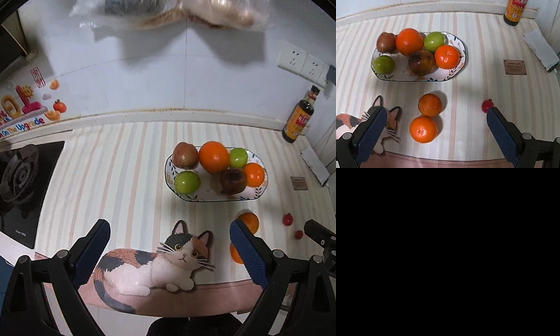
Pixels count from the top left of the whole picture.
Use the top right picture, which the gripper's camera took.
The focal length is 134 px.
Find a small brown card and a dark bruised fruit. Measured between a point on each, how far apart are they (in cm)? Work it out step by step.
Small brown card: pixel (515, 67), depth ≈ 34.4 cm
Dark bruised fruit: pixel (421, 62), depth ≈ 30.2 cm
Gap across the image ≈ 26.3 cm
Depth gap = 34.4 - 30.2 = 4.2 cm
Total distance = √(gap across the image² + depth gap²) = √(26.3² + 4.2²) = 26.6 cm
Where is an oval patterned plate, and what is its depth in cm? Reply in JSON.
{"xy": [456, 71], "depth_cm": 32.6}
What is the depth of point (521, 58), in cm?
35.4
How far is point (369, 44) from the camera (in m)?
0.437
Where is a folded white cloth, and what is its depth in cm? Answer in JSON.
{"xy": [541, 49], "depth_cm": 34.2}
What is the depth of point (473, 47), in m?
0.385
